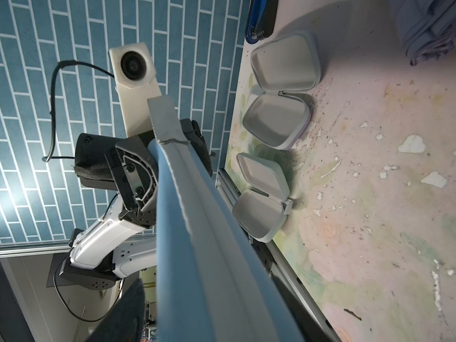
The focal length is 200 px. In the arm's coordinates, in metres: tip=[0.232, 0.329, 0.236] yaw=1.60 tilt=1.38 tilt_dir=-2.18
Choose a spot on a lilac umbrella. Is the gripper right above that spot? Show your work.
Lilac umbrella: pixel (434, 21)
Spot straight below the gripper: right of the image
Offset right in the image ≈ 0.012 m, after correcting for the viewing angle (in raw pixels, the point is left of the landing spot)
Offset up in the image ≈ 0.168 m
Image right, in the arm's axes = (cos(yaw), sin(yaw)) = (cos(1.60), sin(1.60)) = (-0.029, 1.000)
Image up, in the arm's axes = (-sin(yaw), cos(yaw)) = (-1.000, -0.029)
Move = offset right * image right + offset up * image up = 0.012 * (-0.029, 1.000) + 0.168 * (-1.000, -0.029) = (-0.168, 0.007) m
New position = tip + move = (0.232, 0.329) + (-0.168, 0.007) = (0.064, 0.336) m
Distance to move = sqrt((-0.168)^2 + 0.007^2) = 0.168 m
Lined up (within 0.02 m)? 0.168 >= 0.02, so no
